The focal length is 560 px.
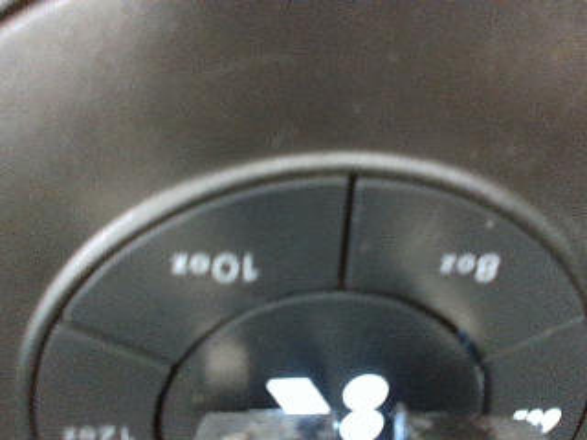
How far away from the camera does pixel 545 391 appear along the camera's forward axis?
0.225 feet

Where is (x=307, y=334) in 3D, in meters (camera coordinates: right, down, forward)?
(0.000, 0.013, 0.061)

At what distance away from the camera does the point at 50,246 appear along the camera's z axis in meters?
0.054

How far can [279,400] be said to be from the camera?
0.065 metres

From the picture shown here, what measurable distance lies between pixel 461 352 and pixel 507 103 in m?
0.029

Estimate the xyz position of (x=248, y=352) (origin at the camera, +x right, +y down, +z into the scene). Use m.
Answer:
(-0.006, 0.015, 0.062)

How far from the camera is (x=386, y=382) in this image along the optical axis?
0.215 ft

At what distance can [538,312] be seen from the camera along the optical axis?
0.206 feet

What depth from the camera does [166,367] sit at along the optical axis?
0.200 ft

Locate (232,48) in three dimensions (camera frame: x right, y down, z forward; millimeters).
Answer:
(-6, -14, 47)

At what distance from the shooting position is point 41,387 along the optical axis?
0.199 ft

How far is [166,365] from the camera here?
61 mm

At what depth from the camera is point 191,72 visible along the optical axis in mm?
48

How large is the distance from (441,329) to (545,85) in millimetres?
28

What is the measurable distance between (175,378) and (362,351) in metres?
0.021

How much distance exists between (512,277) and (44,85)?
0.049 meters
